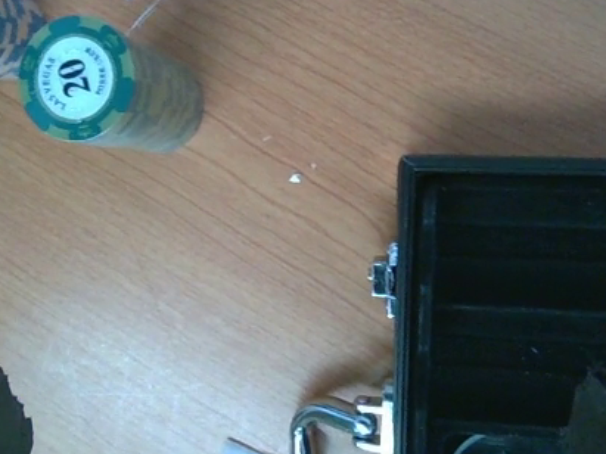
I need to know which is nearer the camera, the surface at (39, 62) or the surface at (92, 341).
The surface at (39, 62) is closer.
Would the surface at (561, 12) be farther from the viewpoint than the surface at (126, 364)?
no
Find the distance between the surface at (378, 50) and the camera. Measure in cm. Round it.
Its depth is about 23 cm.
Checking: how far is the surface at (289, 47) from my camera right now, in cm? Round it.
23 cm from the camera.
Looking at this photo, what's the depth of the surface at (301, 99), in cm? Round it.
23 cm.
